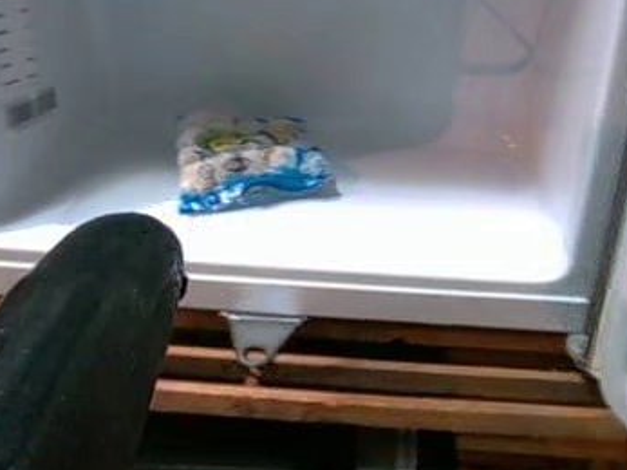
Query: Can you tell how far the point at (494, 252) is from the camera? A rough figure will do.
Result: 44 centimeters
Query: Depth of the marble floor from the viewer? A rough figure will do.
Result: marble floor not visible
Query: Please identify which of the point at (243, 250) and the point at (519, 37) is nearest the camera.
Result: the point at (243, 250)
